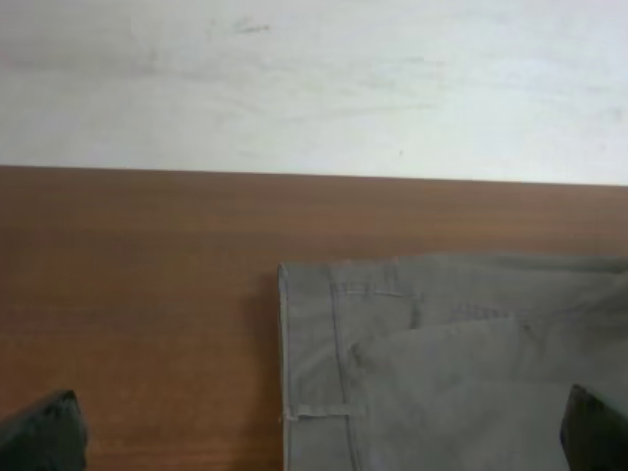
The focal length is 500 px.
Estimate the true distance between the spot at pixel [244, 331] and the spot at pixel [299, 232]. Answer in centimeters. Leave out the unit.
15.6
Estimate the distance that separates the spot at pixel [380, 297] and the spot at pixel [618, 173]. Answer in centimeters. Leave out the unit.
44.3
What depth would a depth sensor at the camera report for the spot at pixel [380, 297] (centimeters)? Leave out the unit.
40.9
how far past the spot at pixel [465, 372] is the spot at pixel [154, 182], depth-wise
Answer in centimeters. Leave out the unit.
24.7
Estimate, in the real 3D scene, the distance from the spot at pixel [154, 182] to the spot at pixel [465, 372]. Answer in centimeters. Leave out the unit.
41.7
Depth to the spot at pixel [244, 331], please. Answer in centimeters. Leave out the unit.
37.4
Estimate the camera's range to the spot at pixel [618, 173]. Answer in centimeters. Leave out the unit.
64.4
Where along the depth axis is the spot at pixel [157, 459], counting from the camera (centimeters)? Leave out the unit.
27.8
